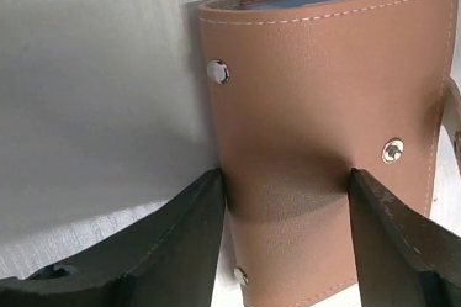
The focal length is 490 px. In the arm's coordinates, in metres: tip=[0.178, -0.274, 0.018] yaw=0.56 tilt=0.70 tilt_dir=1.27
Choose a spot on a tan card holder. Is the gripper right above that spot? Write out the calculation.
Tan card holder: at (323, 79)
Spot straight below the gripper: (283, 179)
Error right in the image ≈ 0.008 m
Error up in the image ≈ 0.034 m
Image right, in the arm's axes = (cos(yaw), sin(yaw)) = (cos(0.56), sin(0.56)) = (0.847, 0.531)
Image up, in the arm's axes = (-sin(yaw), cos(yaw)) = (-0.531, 0.847)
Move = error right · image right + error up · image up = 0.008 · (0.847, 0.531) + 0.034 · (-0.531, 0.847) = (-0.011, 0.033) m
New position = tip + move = (0.178, -0.274) + (-0.011, 0.033) = (0.167, -0.241) m
Distance to move = √((-0.011)² + 0.033²) = 0.035 m
Lined up (within 0.02 m)? 0.035 ≥ 0.02, so no
